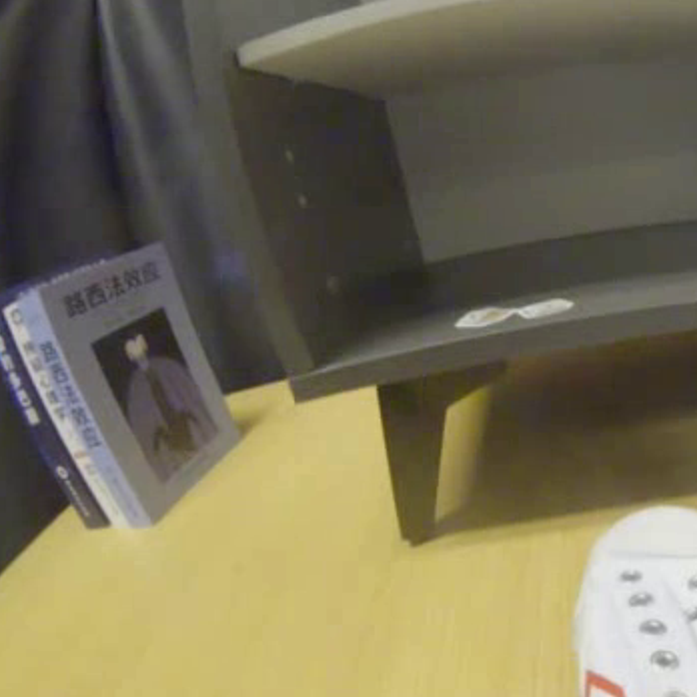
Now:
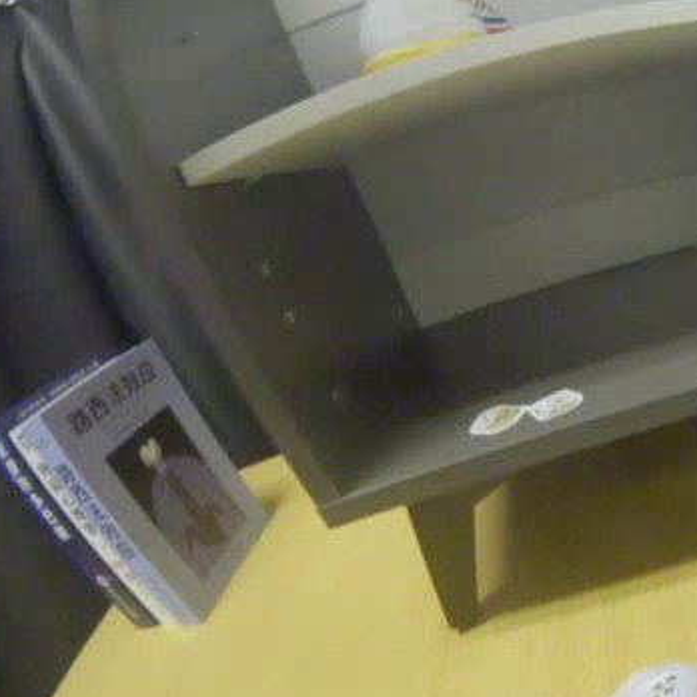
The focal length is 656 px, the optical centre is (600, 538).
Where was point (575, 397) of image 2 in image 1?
[566, 304]
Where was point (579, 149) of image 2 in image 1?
[612, 112]
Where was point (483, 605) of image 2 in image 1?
[439, 523]
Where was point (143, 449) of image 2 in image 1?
[130, 343]
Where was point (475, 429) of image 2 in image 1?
[461, 323]
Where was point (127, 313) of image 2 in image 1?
[140, 231]
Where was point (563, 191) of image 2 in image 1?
[589, 150]
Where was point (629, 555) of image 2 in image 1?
[596, 489]
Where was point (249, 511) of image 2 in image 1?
[222, 426]
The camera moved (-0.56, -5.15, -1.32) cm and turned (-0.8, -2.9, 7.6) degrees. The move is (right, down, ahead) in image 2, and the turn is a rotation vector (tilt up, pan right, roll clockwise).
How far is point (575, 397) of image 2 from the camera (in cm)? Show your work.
In image 1: (566, 304)
Lens distortion: too large to triangulate
Depth ≈ 31.7 cm
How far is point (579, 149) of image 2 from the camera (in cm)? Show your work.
In image 1: (612, 112)
Lens distortion: too large to triangulate
Depth ≈ 46.0 cm
